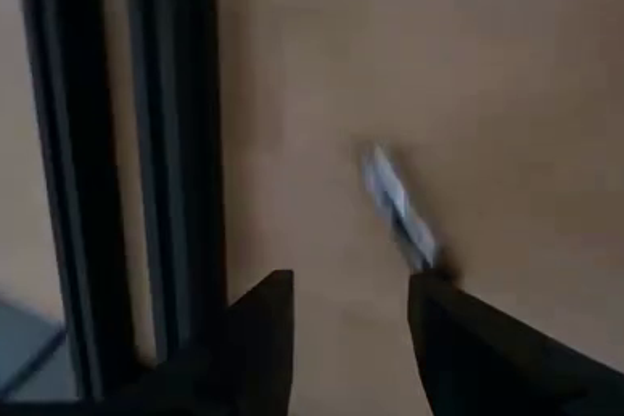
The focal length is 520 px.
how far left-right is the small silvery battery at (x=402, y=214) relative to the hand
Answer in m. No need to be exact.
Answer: Right by 0.02 m
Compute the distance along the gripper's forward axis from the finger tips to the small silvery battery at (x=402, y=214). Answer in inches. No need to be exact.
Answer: 2 in
